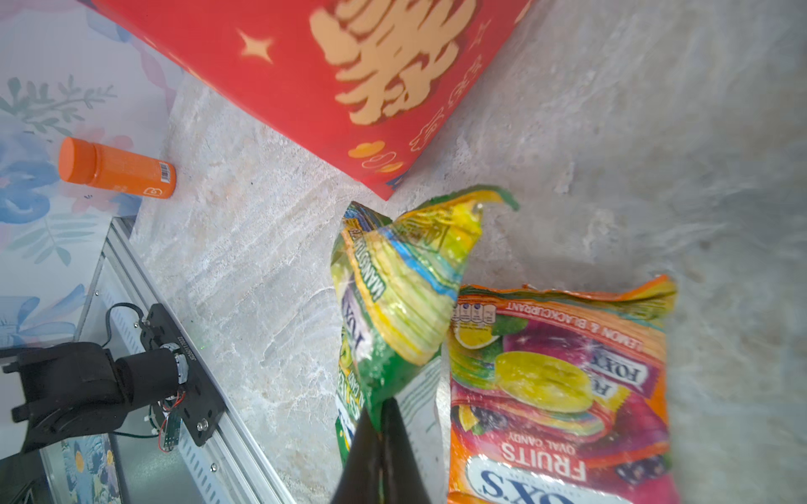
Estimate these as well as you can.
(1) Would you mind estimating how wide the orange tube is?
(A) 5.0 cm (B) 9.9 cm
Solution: (A)
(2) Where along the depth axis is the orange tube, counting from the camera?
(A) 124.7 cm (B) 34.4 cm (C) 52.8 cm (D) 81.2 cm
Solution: (B)
